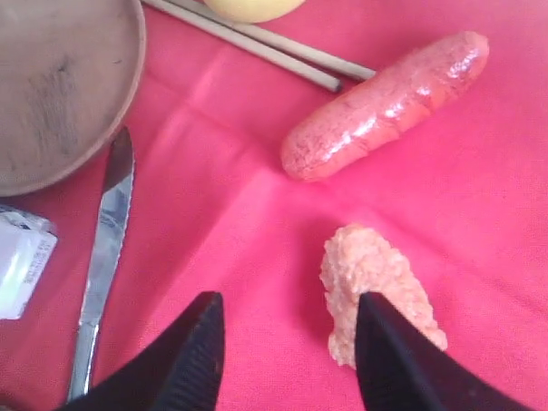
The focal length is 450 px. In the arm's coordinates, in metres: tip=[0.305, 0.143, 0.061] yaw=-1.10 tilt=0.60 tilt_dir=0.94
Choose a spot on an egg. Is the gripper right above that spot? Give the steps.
Egg: at (265, 13)
Spot straight below the gripper: (332, 311)
Gap right in the image ≈ -0.034 m
Gap up in the image ≈ 0.136 m
Image right, in the arm's axes = (cos(yaw), sin(yaw)) = (cos(-1.10), sin(-1.10)) = (0.454, -0.891)
Image up, in the arm's axes = (-sin(yaw), cos(yaw)) = (0.891, 0.454)
Move = gap right · image right + gap up · image up = -0.034 · (0.454, -0.891) + 0.136 · (0.891, 0.454) = (0.106, 0.092) m
Target = tip + move = (0.305, 0.143) + (0.106, 0.092) = (0.411, 0.235) m
Distance to move = √(0.106² + 0.092²) = 0.140 m
Lined up (within 0.02 m)? 0.140 ≥ 0.02, so no
